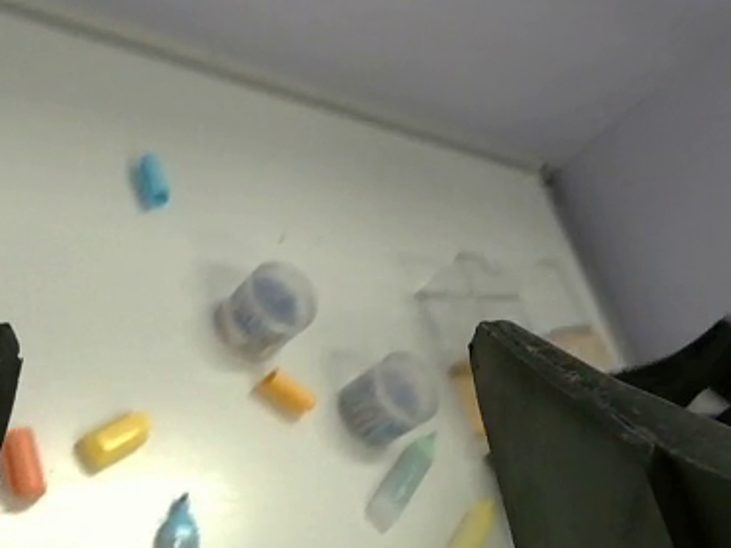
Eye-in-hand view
Which is closer: pixel [289, 429], pixel [301, 152]?

Pixel [289, 429].

Which is closer: pixel [2, 16], pixel [232, 18]?

Pixel [2, 16].

Which is closer: pixel [718, 307], pixel [238, 162]?

Pixel [238, 162].

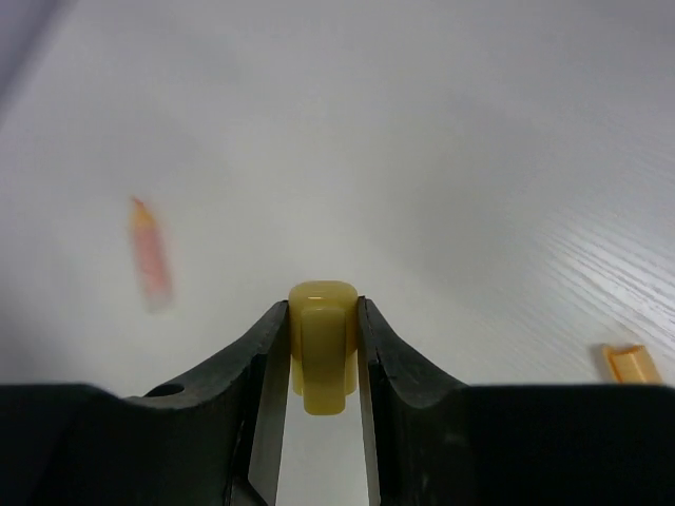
Which is closer: pixel [302, 248], pixel [33, 162]?

Pixel [302, 248].

Which is closer: pixel [460, 244], pixel [94, 36]?

Pixel [460, 244].

Which is closer: pixel [483, 52], pixel [102, 227]?

Pixel [483, 52].

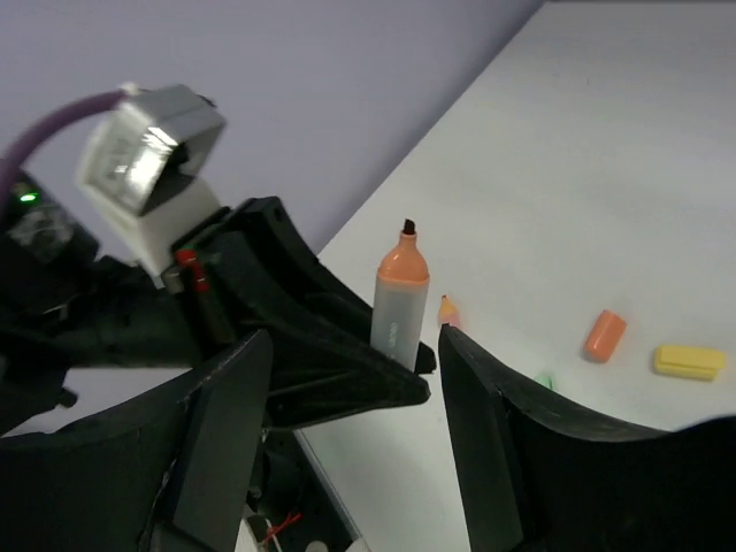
Which is closer: pixel [492, 190], pixel [337, 336]?

Pixel [337, 336].

Which is closer: pixel [422, 182], pixel [41, 221]?

Pixel [41, 221].

Which is closer: pixel [222, 219], pixel [139, 143]?

Pixel [139, 143].

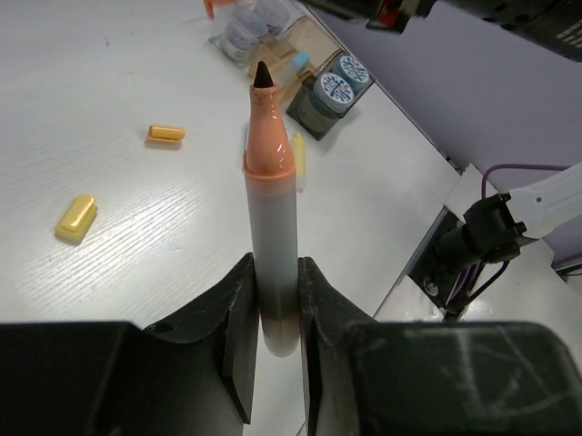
Which is closer: pixel [362, 257], pixel [7, 239]?

Pixel [7, 239].

Which is closer: pixel [25, 327], pixel [47, 282]?

Pixel [25, 327].

Which is closer: pixel [22, 55], pixel [385, 55]?

Pixel [22, 55].

